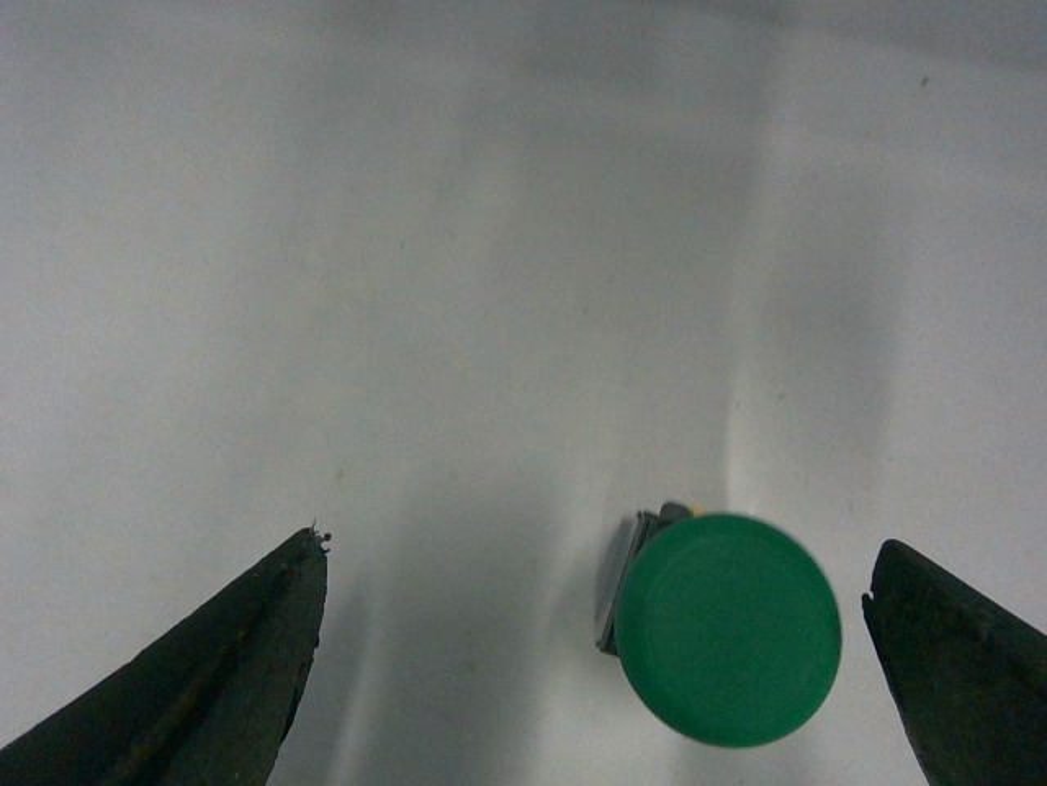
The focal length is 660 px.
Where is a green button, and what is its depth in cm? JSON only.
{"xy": [728, 629], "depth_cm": 10.6}
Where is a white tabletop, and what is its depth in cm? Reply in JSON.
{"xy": [408, 246], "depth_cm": 20.9}
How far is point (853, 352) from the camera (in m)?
0.20
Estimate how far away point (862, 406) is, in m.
0.20
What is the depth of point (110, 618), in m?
0.18
